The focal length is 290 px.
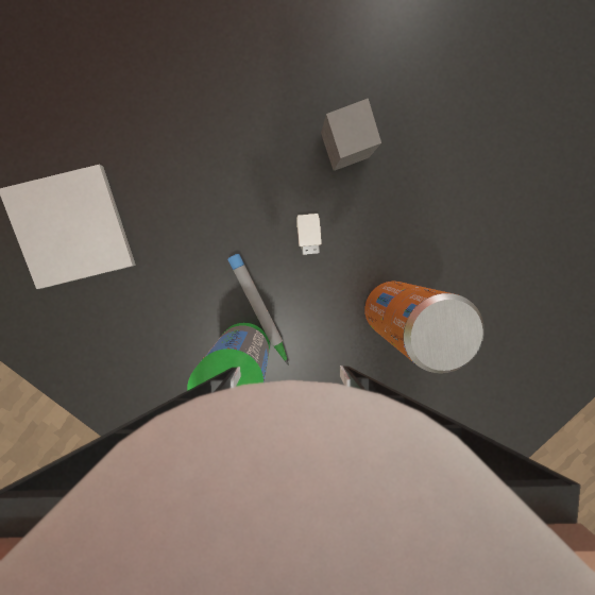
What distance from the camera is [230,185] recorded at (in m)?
0.320

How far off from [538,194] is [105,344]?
0.537 m

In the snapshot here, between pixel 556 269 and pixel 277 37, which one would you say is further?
pixel 556 269

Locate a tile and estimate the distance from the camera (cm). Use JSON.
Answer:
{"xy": [68, 226], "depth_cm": 31.2}

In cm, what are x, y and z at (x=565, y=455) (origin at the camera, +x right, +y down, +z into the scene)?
(120.6, 70.9, 129.0)

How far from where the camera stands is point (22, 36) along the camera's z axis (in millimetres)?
291

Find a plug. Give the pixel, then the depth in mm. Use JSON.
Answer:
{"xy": [309, 233], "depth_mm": 321}

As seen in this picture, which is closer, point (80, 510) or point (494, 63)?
point (80, 510)

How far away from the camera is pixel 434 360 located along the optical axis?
0.752 feet

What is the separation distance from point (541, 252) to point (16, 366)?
639 mm

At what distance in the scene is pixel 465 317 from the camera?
0.225 meters

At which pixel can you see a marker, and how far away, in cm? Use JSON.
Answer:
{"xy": [257, 304], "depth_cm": 32.6}

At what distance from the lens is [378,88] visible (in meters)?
0.312

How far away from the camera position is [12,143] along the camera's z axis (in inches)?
11.99

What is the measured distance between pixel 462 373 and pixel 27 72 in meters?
0.591

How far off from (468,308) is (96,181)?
382 mm

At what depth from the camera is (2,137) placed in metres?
0.303

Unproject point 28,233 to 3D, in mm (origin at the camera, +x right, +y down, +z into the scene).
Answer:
(-292, -70, 311)

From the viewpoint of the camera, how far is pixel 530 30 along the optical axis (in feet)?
1.017

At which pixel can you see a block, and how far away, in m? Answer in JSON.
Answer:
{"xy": [350, 134], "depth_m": 0.277}

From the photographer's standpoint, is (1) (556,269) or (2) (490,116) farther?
(1) (556,269)

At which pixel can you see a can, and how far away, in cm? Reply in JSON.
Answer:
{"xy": [426, 324], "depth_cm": 22.5}
